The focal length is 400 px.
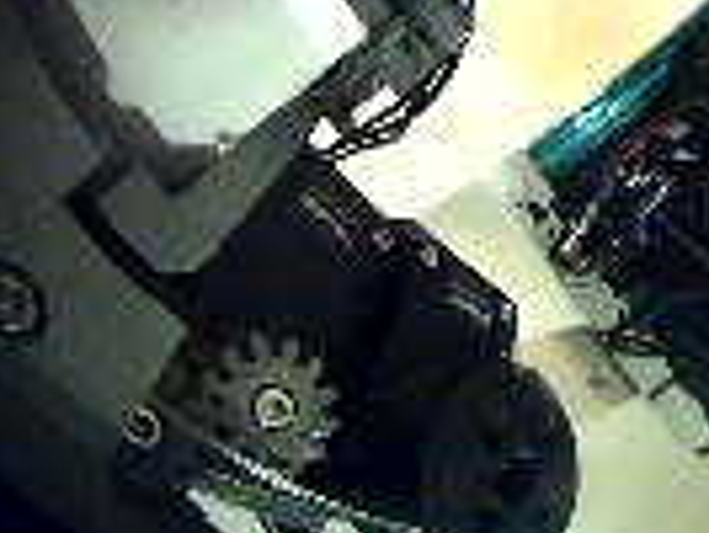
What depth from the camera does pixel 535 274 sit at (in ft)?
0.70

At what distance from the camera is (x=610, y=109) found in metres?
0.25

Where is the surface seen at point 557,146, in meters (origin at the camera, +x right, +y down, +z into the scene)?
(0.137, -0.071, 0.265)

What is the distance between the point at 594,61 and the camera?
0.15 metres

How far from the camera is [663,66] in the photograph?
0.748 feet

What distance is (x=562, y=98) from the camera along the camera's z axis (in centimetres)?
16.9

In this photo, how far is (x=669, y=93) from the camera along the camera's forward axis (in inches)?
9.85

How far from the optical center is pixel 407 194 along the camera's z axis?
202 mm

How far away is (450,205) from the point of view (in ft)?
0.74

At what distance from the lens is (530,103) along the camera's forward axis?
167 millimetres
